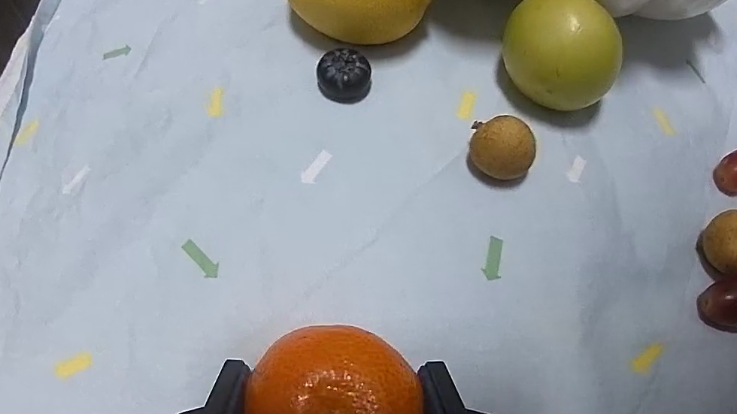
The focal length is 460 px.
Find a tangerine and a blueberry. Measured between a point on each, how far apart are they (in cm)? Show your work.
Tangerine: pixel (332, 404), depth ≈ 9.5 cm
Blueberry: pixel (345, 76), depth ≈ 16.2 cm
Offset across the image ≈ 9.8 cm
Depth offset = 16.2 - 9.5 = 6.7 cm
Distance = √(offset across the image² + depth offset²) = √(9.8² + 6.7²) = 11.9 cm
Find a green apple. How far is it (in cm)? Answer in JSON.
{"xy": [562, 45], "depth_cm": 13.3}
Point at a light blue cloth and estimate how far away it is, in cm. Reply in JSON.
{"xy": [157, 110], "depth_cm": 17.0}
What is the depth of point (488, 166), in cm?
14.5
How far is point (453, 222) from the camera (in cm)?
14.8
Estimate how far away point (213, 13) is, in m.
0.191
